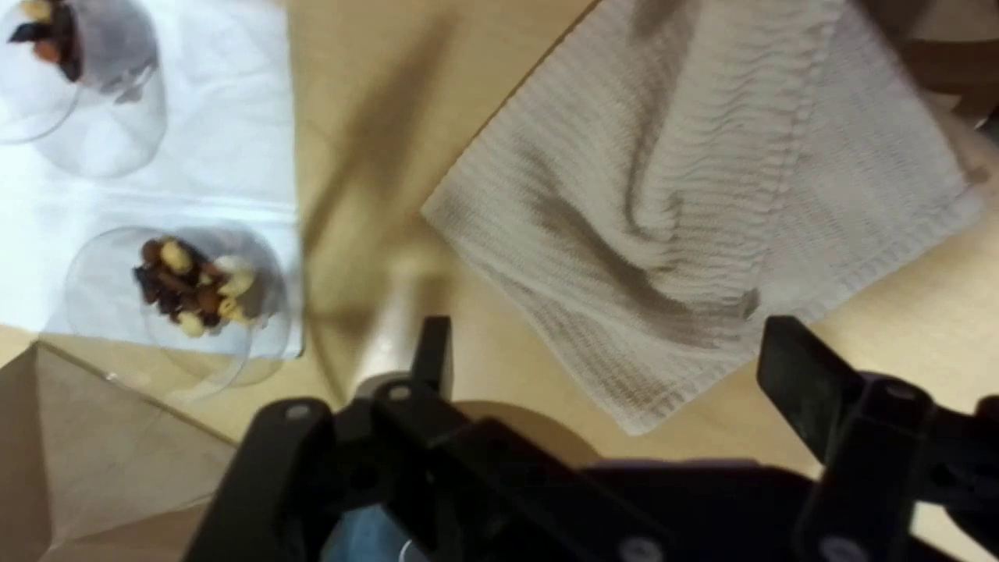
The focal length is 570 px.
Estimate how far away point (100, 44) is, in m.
0.250
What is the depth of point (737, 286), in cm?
27.8
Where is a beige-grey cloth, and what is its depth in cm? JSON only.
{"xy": [709, 174], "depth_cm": 27.4}
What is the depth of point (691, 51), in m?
0.230
